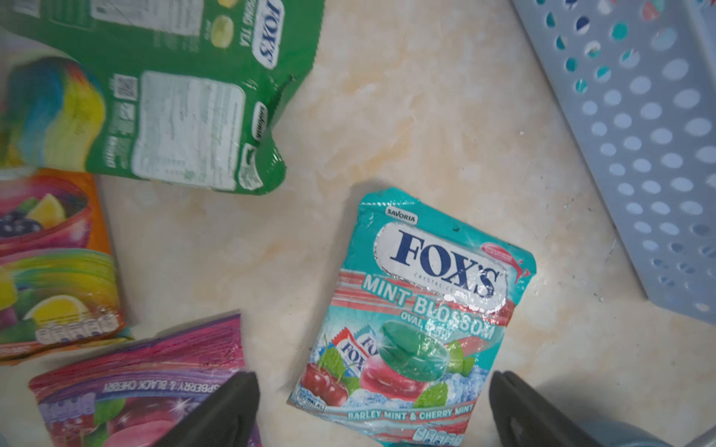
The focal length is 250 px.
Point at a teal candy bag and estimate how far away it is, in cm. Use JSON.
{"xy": [433, 281], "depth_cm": 17.0}
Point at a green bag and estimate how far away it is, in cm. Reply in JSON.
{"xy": [150, 89], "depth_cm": 14.3}
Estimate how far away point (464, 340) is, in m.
0.170
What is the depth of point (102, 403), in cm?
15.2
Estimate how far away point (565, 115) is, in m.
0.181
